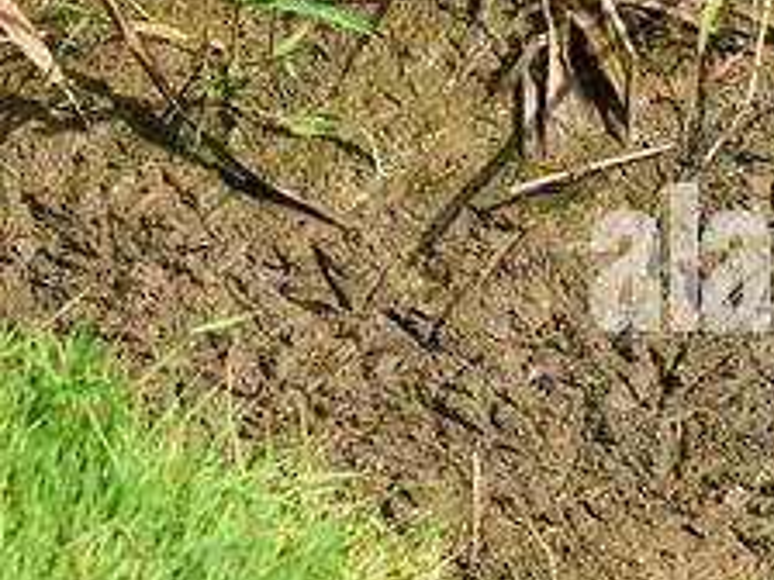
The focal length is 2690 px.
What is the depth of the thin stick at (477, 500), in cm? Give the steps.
Edges: (477, 450), (476, 562)
Real size ≈ 14.2 cm
Size in pixels = √((477 - 476)² + (562 - 450)²) = 112 px
Distance = focal length × real size / size in pixels = 2690 × 14.2 / 112 = 341.1 cm
